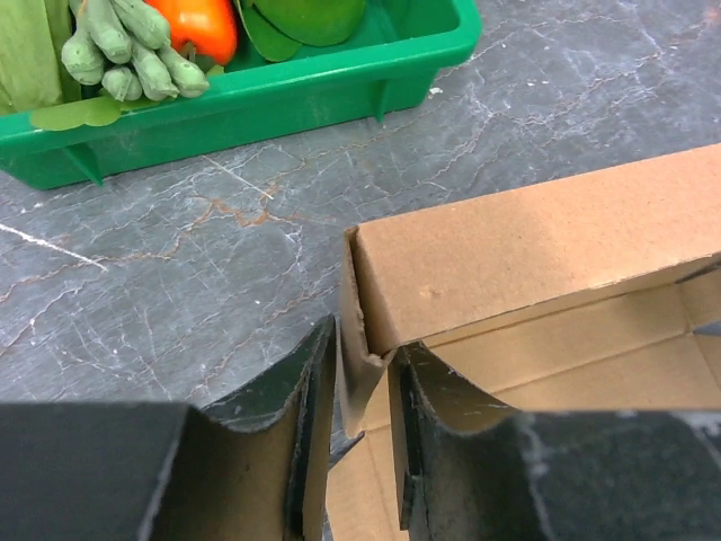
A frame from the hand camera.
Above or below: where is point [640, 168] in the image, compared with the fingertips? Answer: Above.
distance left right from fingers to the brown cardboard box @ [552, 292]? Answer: 4.6 centimeters to the right.
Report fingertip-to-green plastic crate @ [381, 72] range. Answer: About 12.3 centimeters.
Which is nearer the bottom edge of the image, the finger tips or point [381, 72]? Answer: The finger tips.
